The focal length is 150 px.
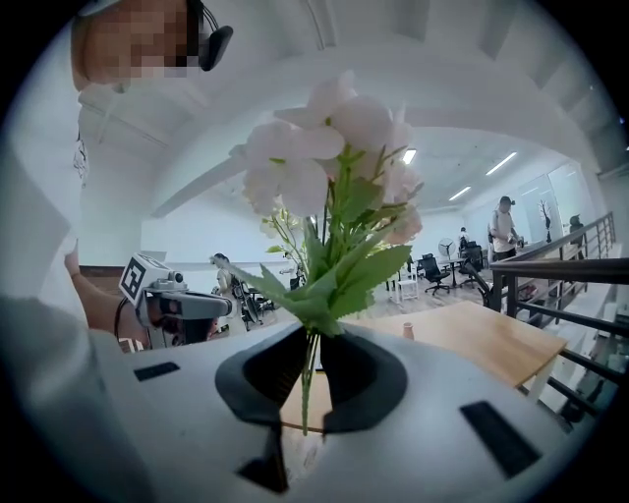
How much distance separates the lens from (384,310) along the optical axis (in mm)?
2752

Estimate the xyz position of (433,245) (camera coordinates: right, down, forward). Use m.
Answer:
(4.796, -0.221, 5.022)

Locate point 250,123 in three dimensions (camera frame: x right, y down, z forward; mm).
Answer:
(-541, -1073, 963)

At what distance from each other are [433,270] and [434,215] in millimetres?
3159

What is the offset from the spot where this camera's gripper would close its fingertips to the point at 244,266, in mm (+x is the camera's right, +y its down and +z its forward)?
(-1870, 379, 3634)

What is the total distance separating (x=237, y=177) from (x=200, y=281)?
2227mm

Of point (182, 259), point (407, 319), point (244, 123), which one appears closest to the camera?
point (407, 319)

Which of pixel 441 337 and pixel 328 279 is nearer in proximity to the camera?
pixel 328 279

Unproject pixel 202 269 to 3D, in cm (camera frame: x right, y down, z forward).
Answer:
(-223.2, 38.2, 255.6)

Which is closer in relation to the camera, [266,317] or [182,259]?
[182,259]

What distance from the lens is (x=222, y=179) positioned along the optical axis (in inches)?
48.38

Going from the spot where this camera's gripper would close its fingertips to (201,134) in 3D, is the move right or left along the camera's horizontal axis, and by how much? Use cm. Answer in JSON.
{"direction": "left", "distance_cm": 122.1}

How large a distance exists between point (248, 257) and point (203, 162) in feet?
10.113

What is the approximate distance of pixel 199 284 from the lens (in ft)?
8.047

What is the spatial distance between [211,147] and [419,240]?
6.603 metres

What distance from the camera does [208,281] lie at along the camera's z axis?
261.1 cm

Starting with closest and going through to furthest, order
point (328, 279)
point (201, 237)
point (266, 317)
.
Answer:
point (328, 279)
point (201, 237)
point (266, 317)

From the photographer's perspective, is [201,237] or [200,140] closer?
[200,140]

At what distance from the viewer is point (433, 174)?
3.815m

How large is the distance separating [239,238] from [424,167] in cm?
565.8

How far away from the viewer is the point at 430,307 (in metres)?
2.351

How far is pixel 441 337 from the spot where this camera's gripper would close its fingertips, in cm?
84.6

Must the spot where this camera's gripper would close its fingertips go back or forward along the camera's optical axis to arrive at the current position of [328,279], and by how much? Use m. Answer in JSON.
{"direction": "back", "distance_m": 0.023}

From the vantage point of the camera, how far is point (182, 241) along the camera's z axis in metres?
2.191

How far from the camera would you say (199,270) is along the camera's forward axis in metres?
2.494

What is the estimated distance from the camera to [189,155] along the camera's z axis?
1.169 meters

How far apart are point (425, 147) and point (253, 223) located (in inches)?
199.85
